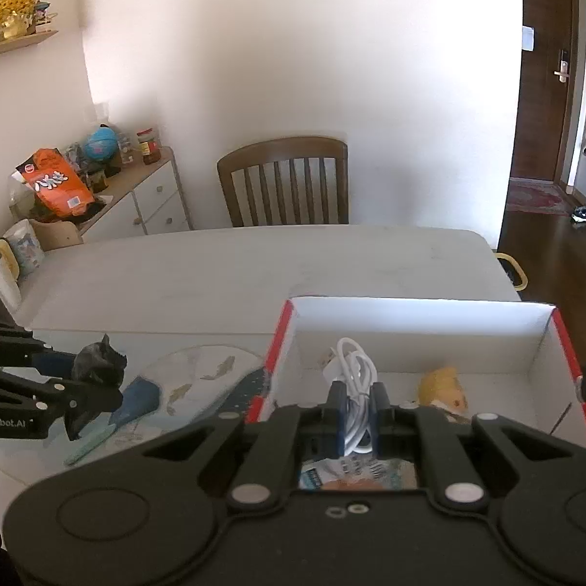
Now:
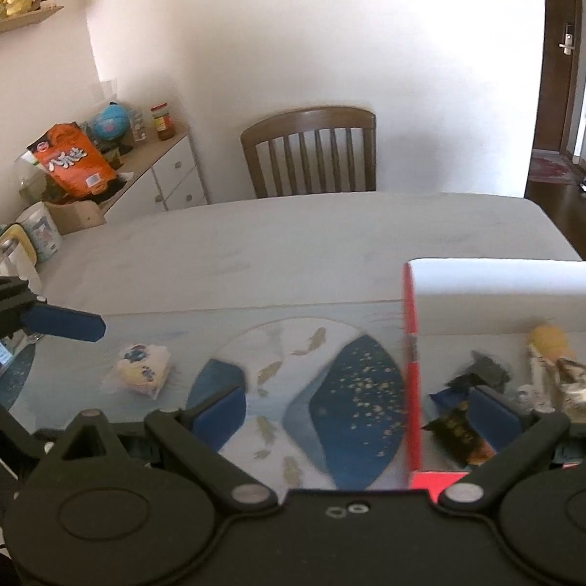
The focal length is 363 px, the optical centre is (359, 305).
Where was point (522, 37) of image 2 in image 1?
[498, 64]
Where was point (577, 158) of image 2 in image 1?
[571, 188]
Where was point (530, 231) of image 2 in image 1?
[467, 266]
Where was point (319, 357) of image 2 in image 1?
[222, 383]
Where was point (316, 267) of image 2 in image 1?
[243, 298]
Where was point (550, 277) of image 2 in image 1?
[444, 317]
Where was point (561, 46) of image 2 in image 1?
[557, 74]
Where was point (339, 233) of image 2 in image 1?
[272, 266]
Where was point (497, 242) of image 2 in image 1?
[426, 276]
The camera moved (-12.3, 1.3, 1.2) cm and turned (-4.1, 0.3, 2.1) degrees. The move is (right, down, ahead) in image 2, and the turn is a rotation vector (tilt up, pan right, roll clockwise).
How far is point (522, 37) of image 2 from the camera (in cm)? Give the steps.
Match in image 1: (498, 64)
Lens distortion: too large to triangulate
Estimated depth ≈ 89.4 cm
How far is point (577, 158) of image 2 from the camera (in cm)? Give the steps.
Match in image 1: (571, 188)
Lens distortion: too large to triangulate
Estimated depth ≈ 252.7 cm
